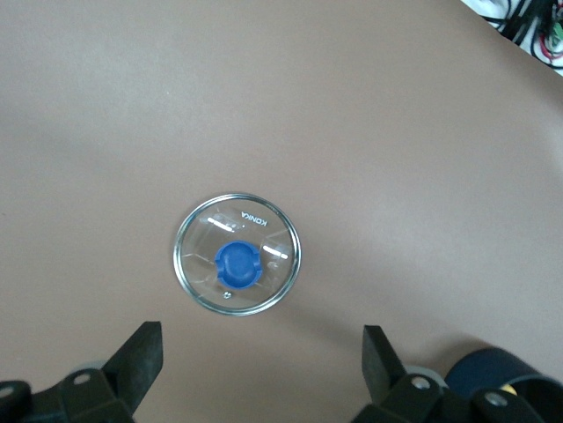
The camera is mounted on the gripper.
Does the lid lie farther from the camera than the surface at (x=119, y=408)?
Yep.
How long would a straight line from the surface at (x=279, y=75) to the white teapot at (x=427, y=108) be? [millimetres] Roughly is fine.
Not in view.
